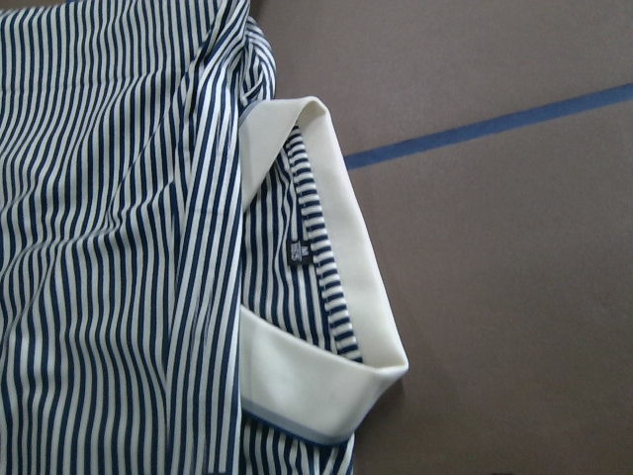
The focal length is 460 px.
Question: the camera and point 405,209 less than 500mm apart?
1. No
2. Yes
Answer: 2. Yes

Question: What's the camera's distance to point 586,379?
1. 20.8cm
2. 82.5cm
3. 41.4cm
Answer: 1. 20.8cm

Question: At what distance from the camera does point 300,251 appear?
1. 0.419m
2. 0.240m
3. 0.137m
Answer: 2. 0.240m

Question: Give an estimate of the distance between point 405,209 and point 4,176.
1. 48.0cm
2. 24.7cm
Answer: 2. 24.7cm

